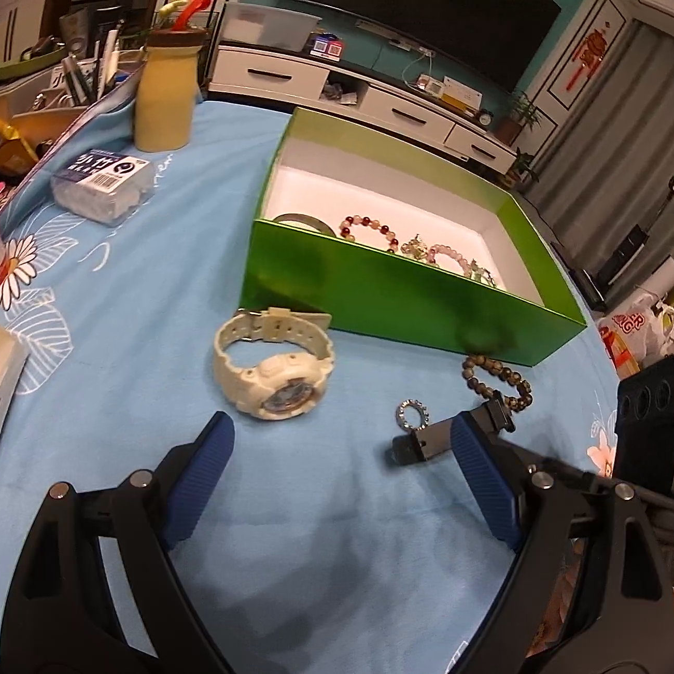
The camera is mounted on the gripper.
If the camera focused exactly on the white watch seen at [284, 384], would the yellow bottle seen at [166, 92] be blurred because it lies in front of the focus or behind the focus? Behind the focus
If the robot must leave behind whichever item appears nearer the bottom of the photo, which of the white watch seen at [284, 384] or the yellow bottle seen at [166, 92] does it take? The yellow bottle
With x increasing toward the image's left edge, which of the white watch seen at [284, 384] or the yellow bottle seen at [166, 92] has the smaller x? The white watch
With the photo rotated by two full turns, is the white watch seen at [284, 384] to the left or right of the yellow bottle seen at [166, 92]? Right
